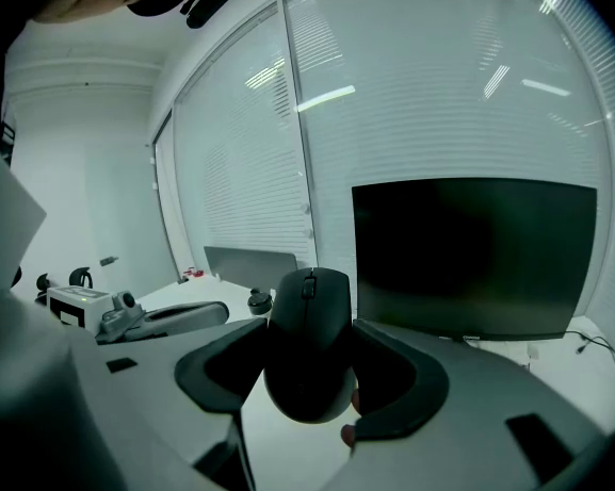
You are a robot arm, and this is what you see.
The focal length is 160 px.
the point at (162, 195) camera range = 61.2 inches
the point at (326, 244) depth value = 23.9 inches
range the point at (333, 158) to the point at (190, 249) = 57.4 inches
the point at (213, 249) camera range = 38.5 inches
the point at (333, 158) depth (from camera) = 19.7 inches
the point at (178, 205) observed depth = 47.1 inches
